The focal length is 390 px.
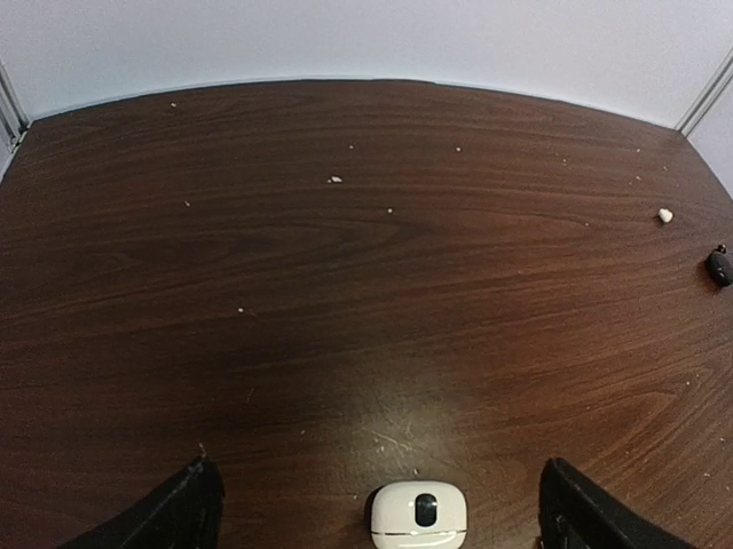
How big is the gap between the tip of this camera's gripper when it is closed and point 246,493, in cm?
14.0

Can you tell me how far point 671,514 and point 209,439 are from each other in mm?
353

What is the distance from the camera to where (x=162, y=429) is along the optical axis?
199 millimetres

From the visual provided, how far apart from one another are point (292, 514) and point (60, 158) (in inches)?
15.58

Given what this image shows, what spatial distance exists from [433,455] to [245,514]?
118 mm

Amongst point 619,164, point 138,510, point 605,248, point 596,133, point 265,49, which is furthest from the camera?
point 596,133

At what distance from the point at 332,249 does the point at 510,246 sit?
0.496 feet

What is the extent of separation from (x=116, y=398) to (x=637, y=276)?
0.459 m

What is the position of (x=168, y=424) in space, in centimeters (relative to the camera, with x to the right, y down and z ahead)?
(-12.6, 8.4, 20.1)

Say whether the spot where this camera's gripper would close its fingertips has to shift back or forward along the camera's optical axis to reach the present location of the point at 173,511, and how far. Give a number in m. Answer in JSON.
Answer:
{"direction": "back", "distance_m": 0.025}

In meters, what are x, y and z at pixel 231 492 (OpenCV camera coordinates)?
(-0.083, 0.118, 0.189)

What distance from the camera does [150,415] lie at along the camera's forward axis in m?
0.201

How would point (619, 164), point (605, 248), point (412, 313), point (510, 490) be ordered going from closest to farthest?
point (510, 490), point (412, 313), point (605, 248), point (619, 164)

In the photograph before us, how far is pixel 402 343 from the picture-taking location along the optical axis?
0.256 m

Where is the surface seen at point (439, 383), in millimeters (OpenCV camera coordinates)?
(41, 64, 245)

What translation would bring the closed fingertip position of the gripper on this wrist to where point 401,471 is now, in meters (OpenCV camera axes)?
(0.014, 0.058, 0.119)

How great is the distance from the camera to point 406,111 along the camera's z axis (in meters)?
0.394

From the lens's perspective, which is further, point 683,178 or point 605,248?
point 683,178

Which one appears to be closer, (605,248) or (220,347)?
(220,347)

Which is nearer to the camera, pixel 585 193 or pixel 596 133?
pixel 585 193

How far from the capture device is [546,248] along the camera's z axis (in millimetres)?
324

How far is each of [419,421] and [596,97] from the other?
0.609 metres

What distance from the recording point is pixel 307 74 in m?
0.416

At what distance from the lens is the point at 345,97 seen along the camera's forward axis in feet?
1.285

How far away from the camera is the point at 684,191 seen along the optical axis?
0.452 m

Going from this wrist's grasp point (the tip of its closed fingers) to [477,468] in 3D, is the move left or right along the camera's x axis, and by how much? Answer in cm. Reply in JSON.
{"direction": "right", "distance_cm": 6.2}

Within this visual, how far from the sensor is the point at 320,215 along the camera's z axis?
0.982ft
